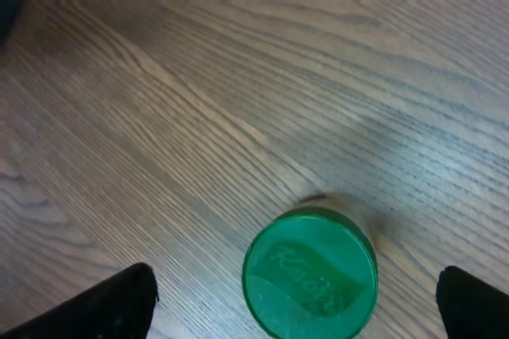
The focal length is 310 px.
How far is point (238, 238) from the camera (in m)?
0.240
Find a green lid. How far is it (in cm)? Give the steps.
Pixel: (311, 263)
Edge pixels: (243, 273), (376, 273)
Size in the image = 376 − 243 = 133 px
Physical size ≈ 6.3 cm
Depth = focal length × physical size / size in the image = 310 × 6.3 / 133 = 14.7 cm
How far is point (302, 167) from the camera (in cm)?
23.1
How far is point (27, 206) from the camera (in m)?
0.282
